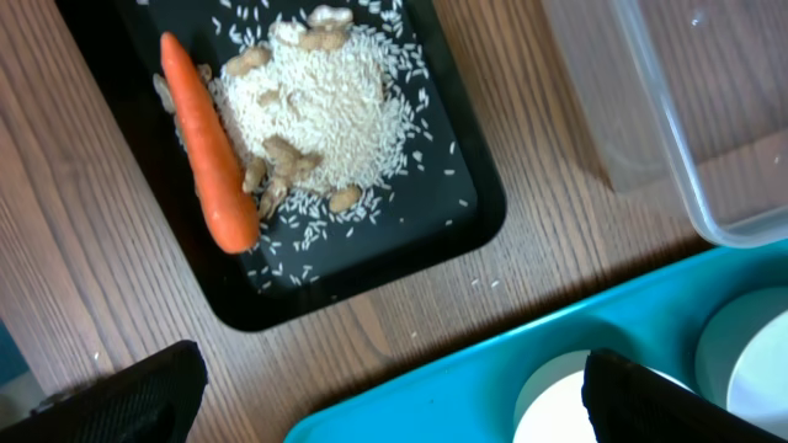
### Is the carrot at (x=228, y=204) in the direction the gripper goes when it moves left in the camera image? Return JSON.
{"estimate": "yes"}

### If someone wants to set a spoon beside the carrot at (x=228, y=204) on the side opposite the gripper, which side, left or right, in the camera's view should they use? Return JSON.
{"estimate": "left"}

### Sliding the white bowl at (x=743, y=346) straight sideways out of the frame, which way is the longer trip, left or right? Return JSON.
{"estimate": "left"}

